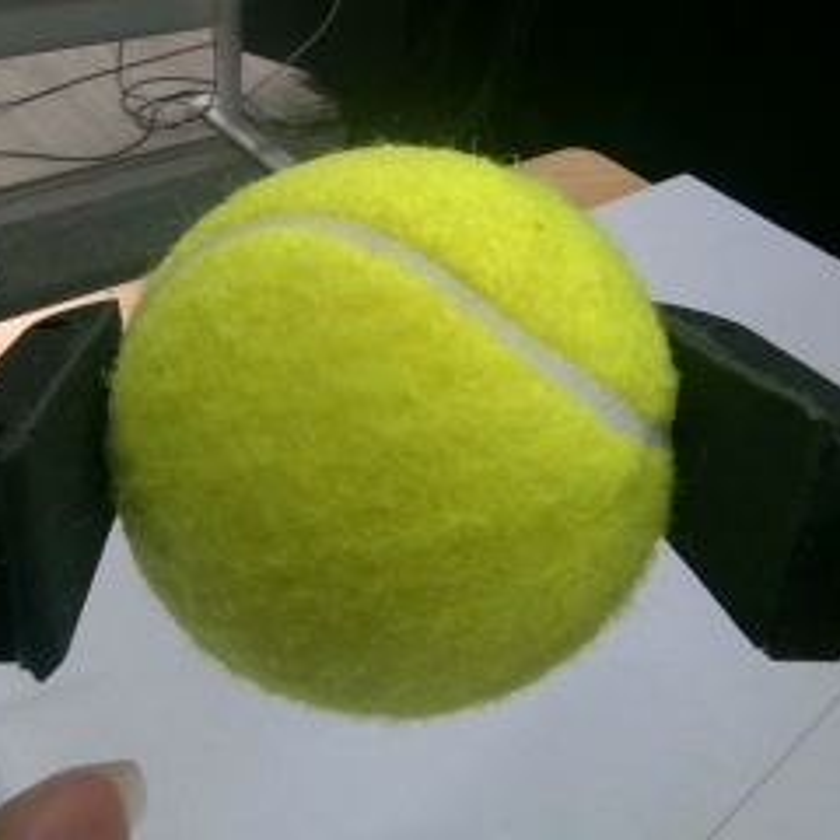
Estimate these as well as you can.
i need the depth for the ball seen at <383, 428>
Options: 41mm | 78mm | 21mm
78mm
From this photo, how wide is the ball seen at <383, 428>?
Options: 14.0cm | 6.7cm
6.7cm
